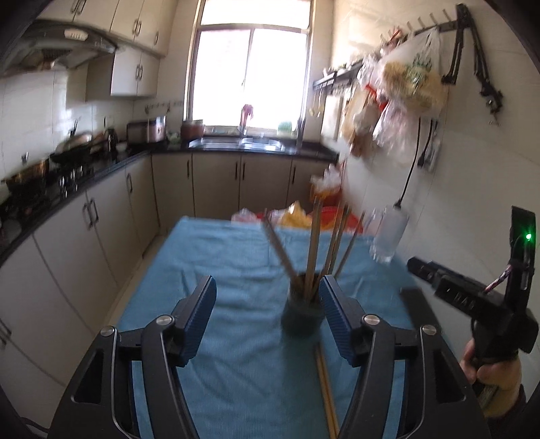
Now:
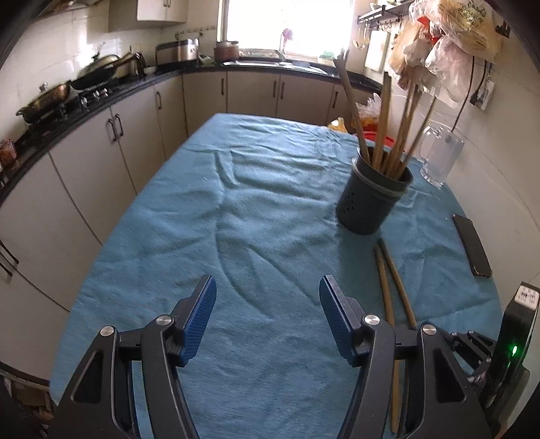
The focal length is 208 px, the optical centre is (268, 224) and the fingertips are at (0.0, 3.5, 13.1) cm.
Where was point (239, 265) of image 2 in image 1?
[208, 372]
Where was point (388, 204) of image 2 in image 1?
[319, 318]
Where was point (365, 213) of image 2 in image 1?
[302, 324]
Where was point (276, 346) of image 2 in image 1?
[239, 424]
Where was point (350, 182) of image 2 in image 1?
[287, 304]
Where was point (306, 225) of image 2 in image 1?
[256, 337]
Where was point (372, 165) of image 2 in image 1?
[304, 290]
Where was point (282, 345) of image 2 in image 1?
[244, 423]
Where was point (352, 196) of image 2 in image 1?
[289, 314]
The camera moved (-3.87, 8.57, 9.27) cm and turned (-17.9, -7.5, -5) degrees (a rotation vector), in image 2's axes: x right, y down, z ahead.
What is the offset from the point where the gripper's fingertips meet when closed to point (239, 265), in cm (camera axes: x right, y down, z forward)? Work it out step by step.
In image 1: (208, 372)
Lens distortion: too large to triangulate
Depth by eye ≈ 22.6 cm
Right of the camera = (x − centre x) × depth ÷ focal length = (239 − 268) × 22.6 ÷ 208 = -3.2 cm
Down from the camera = (y − centre y) × depth ÷ focal length = (265 − 224) × 22.6 ÷ 208 = 4.5 cm
From the fingertips = (right, down, depth) − fingertips = (-3.2, 4.5, 22.6) − (0.0, 3.5, 13.1) = (-3.2, 1.0, 9.5) cm
If I closed now, would that point be between the fingertips? no
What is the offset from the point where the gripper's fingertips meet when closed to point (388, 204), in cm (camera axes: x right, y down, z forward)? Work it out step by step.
In image 1: (319, 318)
Lens distortion: too large to triangulate
Depth by eye ≈ 22.7 cm
Right of the camera ≈ 15.0 cm
Down from the camera ≈ -2.6 cm
From the fingertips = (right, down, depth) − fingertips = (15.0, -2.6, 22.7) − (0.0, 3.5, 13.1) = (15.0, -6.1, 9.6) cm
If I closed now, would that point be between the fingertips? no
